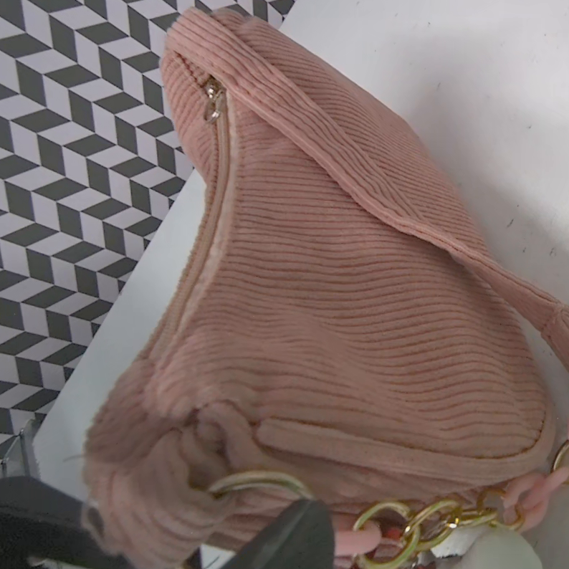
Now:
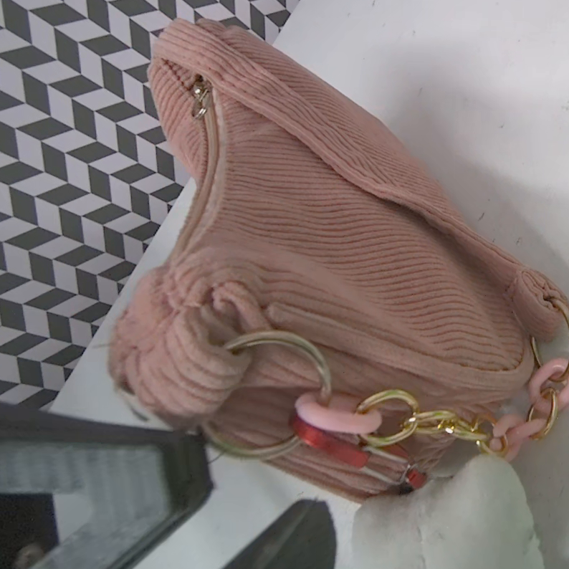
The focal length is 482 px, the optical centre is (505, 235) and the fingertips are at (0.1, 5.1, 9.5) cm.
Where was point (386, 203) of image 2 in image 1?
[407, 238]
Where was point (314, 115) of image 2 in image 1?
[334, 132]
